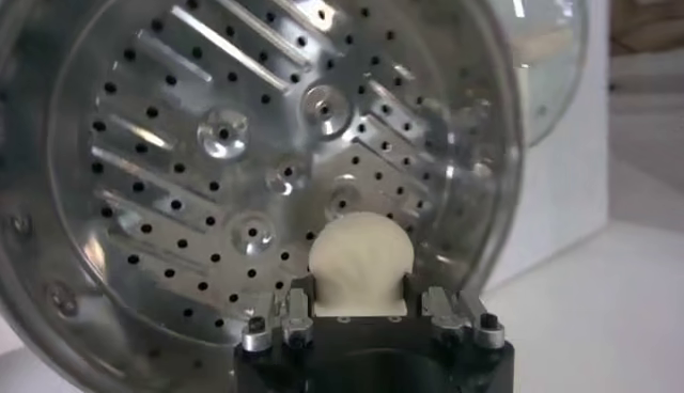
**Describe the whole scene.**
A black gripper with metal fittings holds a pale, rounded, dough-like item in front of a shiny metal steamer. The steamer's base is full of holes, and a clear round object sits partly in view at the upper right. The surface around them is white.

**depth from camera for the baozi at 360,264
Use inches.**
Maybe 9.1in.

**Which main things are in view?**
A gripper, a pale bun-like item, a metal steamer, a clear round object and a white surface

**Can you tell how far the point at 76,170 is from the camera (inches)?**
It's about 8.0in away.

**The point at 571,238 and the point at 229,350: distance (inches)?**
24.2in or so.

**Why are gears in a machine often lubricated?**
Lubrication reduces friction and wear between the gear teeth.

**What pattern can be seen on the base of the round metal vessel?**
It has rows of small dark holes, along with raised straight ridges and a few round dimples.

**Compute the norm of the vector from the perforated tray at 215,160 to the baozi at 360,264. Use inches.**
I'd say 4.7in.

